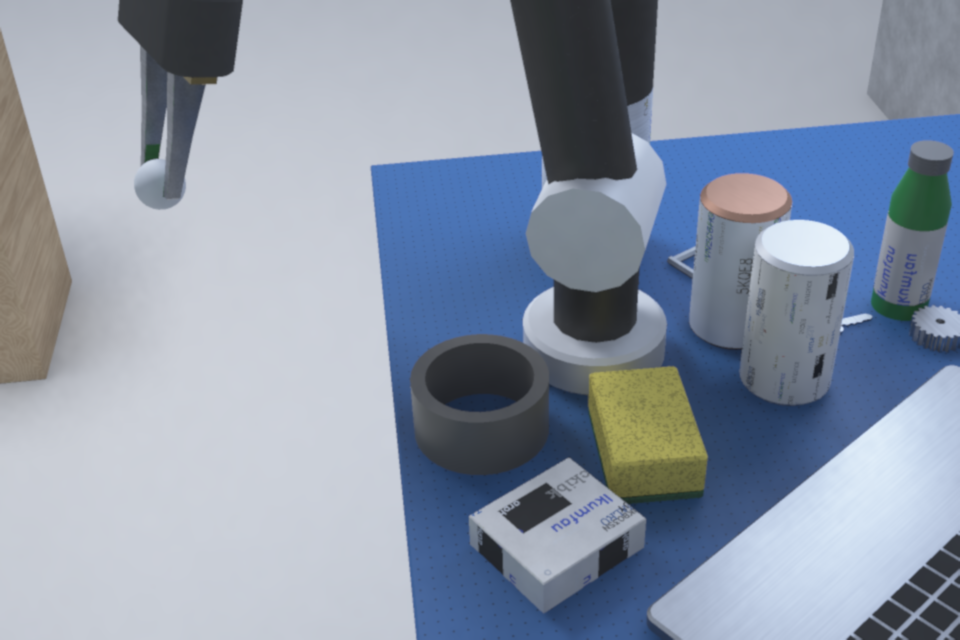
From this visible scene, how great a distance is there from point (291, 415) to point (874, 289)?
1403 millimetres

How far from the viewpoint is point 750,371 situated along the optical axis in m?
0.877

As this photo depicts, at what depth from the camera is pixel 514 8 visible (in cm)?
76.4

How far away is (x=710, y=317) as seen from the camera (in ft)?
3.015

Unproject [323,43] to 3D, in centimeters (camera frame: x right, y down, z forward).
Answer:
(-45.2, -79.9, 350.2)

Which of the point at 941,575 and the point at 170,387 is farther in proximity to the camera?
the point at 170,387

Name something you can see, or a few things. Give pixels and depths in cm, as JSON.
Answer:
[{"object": "bottle", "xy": [914, 233], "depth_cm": 90.7}, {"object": "ball", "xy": [154, 185], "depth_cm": 93.6}]

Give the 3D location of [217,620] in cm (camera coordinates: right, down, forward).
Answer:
(-39.4, 45.1, 181.7)

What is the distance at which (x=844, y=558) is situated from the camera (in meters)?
0.744

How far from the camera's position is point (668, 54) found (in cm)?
336.7

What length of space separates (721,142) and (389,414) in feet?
3.670

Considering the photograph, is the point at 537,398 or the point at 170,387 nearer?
the point at 537,398

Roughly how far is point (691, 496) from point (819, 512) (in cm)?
8.2

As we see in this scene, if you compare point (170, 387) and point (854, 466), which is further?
point (170, 387)

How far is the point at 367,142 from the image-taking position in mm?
3011

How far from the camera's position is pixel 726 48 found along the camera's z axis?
133.31 inches

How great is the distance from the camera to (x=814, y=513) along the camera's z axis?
775 millimetres

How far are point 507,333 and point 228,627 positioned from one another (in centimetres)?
103.7
